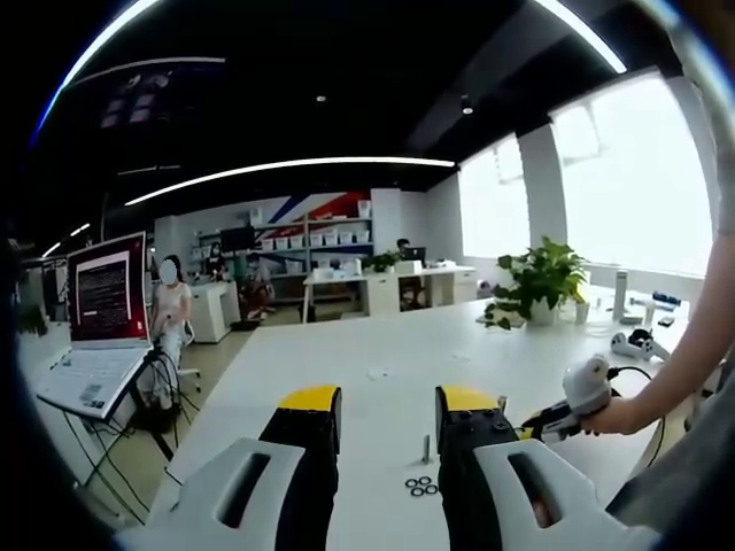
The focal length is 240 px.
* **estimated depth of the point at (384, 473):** 1 foot.
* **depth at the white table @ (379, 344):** 3 feet.
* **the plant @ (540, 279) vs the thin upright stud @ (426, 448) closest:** The thin upright stud.
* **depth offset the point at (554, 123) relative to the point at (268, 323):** -5 feet.
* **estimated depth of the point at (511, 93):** 7 feet.
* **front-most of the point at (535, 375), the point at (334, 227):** The point at (535, 375).
